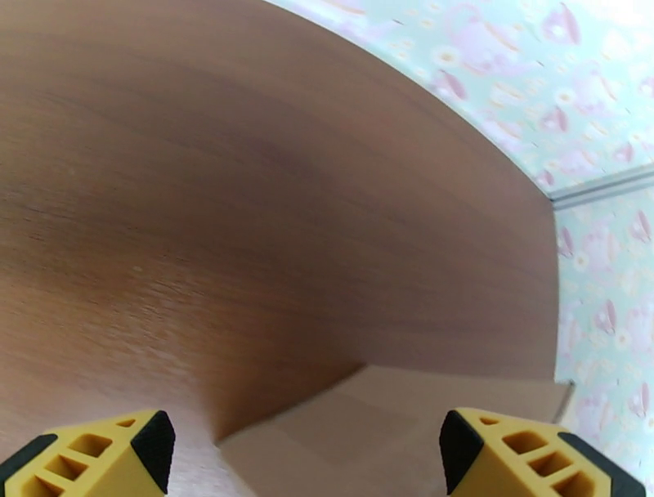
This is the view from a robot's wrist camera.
depth from camera for pixel column 222, row 94
No need to be exact. -> 22 centimeters.
Which of these is closer to the viewer: pixel column 139, row 263 or pixel column 551, row 141? -> Pixel column 139, row 263.
Does pixel column 213, row 485 lie farther from the camera than pixel column 564, row 147? True or false? -> False.
Camera-wise, pixel column 477, row 475 or pixel column 73, row 208, which is closer? -> Pixel column 477, row 475.
